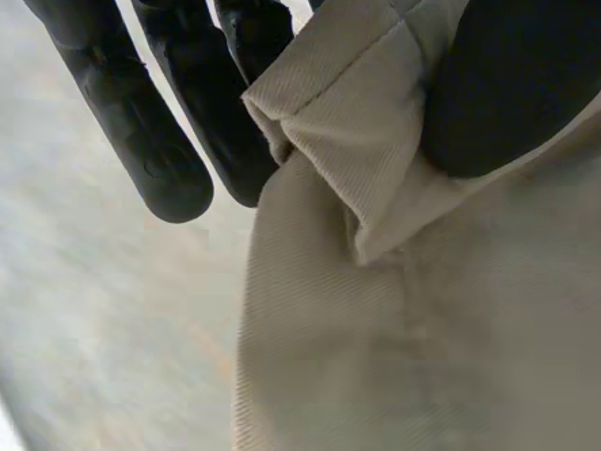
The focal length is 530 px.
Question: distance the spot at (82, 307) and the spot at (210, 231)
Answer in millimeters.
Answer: The vector from the spot at (82, 307) to the spot at (210, 231) has a length of 191 millimeters.

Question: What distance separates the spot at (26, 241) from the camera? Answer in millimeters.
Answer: The spot at (26, 241) has a depth from the camera of 736 millimeters.

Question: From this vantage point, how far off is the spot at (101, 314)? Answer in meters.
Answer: Relative to the camera, the spot at (101, 314) sits at a depth of 0.689 meters.

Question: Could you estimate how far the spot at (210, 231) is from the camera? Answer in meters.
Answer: From the viewpoint of this photo, the spot at (210, 231) is 0.702 meters away.

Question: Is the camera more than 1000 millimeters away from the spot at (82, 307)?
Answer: No

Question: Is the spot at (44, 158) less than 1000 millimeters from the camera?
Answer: Yes

